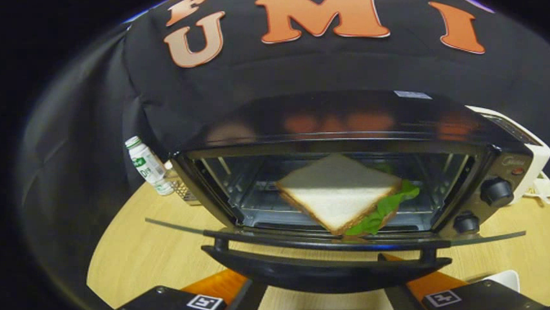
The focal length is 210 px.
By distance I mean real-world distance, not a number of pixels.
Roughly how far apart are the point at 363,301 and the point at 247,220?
0.20 meters

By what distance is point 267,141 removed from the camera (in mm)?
180

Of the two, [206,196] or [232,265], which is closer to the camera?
[232,265]

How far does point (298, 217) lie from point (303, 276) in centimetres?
21.8

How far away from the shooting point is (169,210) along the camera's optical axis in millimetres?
469

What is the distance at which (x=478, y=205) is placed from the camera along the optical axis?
130mm

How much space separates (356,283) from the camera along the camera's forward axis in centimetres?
6.6

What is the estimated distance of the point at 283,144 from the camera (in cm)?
17.4

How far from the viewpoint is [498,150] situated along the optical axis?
99 mm

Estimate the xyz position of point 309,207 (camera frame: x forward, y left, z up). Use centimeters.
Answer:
(22.5, -3.8, -6.6)

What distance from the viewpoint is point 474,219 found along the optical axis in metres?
0.14

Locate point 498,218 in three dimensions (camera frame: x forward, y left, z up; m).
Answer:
(0.181, -0.359, -0.103)

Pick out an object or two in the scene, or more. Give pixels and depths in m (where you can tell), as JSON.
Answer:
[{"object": "black toaster oven", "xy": [354, 120], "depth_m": 0.190}, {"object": "white appliance", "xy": [532, 152]}, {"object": "small white bottle", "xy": [148, 165], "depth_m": 0.501}, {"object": "handle", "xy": [325, 265]}]

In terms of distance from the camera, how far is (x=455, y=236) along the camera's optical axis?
158 millimetres

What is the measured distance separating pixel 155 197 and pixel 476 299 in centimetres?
68.3

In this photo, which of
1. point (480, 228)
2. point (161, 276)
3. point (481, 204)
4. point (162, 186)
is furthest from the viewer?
point (162, 186)

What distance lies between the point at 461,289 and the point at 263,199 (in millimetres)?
291

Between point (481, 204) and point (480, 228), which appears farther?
point (480, 228)
